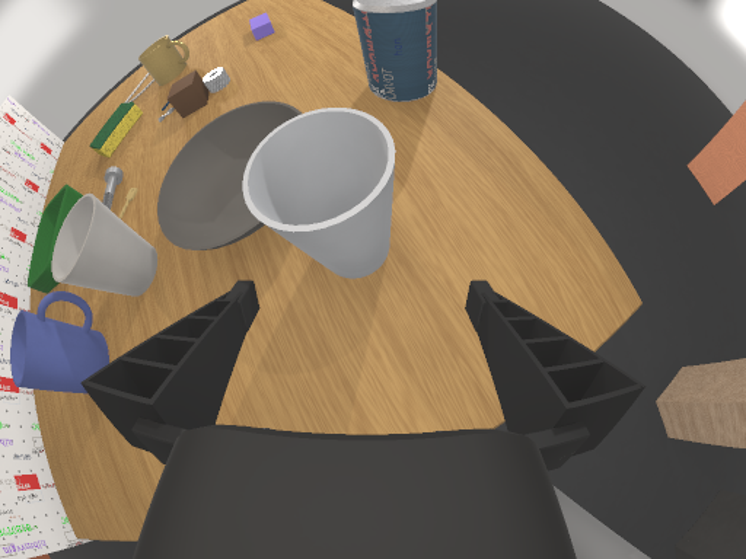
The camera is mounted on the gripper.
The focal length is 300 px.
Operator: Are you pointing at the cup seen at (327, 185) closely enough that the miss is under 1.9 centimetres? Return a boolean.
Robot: False
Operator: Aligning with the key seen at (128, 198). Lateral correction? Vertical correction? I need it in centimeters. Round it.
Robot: Left 32 centimetres, then up 3 centimetres.
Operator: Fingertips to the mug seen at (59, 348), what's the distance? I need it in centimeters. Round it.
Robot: Around 30 centimetres.
